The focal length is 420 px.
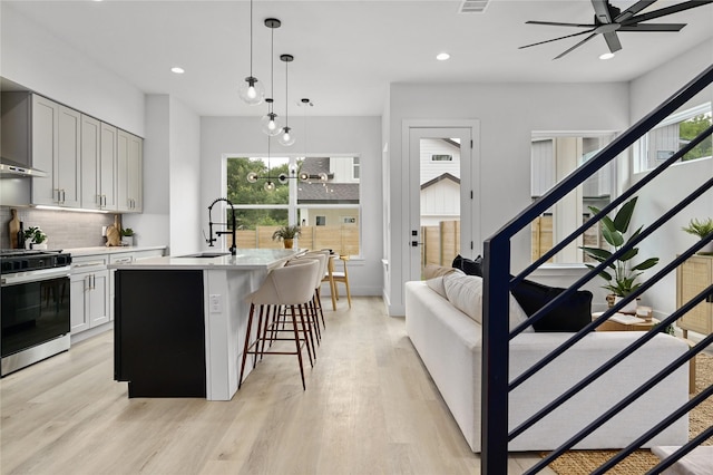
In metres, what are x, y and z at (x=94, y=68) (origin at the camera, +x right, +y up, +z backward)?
(-2.94, 1.89, -4.76)

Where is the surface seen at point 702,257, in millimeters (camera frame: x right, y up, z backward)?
(3239, -183, -3971)

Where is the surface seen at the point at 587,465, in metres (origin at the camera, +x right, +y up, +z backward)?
(1.06, -1.04, -1.94)

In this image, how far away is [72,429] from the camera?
2346 mm

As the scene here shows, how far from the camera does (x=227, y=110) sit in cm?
667

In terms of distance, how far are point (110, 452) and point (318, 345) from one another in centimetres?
208

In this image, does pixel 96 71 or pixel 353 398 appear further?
pixel 96 71

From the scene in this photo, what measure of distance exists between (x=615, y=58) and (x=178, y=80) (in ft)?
17.0

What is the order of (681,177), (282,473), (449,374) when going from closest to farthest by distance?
(282,473)
(449,374)
(681,177)

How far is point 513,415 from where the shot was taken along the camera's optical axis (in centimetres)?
201

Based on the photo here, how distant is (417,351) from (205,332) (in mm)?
1809

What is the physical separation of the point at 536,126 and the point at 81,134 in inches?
212

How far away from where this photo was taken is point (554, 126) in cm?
554

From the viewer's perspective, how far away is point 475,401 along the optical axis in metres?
2.03

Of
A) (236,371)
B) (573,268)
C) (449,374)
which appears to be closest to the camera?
(449,374)

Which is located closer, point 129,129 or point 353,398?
point 353,398

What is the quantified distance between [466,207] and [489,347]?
4740 millimetres

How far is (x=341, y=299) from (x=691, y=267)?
4.42m

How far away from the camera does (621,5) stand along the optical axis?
145 inches

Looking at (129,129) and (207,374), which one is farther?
(129,129)

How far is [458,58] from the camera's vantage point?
4.70 m

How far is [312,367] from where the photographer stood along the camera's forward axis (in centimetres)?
337

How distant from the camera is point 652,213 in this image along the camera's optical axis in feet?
17.0
